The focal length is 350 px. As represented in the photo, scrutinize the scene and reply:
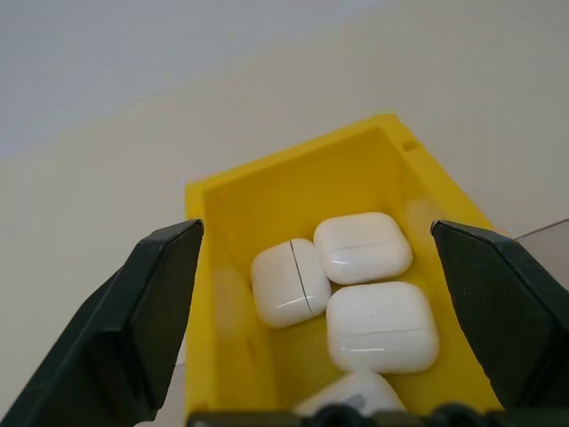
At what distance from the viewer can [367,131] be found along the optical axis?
0.18m

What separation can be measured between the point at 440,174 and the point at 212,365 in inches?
4.75

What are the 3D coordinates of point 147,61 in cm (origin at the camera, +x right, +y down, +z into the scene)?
(-15.9, -17.6, 40.1)

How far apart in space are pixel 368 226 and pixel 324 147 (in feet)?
0.17

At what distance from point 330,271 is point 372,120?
0.273ft

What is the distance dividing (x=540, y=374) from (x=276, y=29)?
426 millimetres

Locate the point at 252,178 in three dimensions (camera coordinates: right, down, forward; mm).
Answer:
(-17, -19, 185)

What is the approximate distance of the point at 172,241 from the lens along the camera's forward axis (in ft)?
0.25

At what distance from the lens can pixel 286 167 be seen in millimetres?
185

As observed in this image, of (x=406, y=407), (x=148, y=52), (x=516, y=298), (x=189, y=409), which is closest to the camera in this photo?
(x=516, y=298)

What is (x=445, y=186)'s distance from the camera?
0.15m

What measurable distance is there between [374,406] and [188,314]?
0.10m

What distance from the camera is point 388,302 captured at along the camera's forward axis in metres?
0.16

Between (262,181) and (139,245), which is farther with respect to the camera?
(262,181)

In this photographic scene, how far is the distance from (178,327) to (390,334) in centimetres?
11.1

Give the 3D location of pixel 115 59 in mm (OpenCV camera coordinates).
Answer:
(-192, -176, 392)

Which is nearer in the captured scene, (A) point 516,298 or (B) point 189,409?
(A) point 516,298

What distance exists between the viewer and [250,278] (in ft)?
0.68

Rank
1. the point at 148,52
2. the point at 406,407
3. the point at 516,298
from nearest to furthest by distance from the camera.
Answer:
the point at 516,298 < the point at 406,407 < the point at 148,52

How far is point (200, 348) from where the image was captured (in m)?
0.13

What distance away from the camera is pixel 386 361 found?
15.6 centimetres

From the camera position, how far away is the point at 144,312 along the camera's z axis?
6.2cm

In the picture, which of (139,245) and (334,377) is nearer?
(139,245)
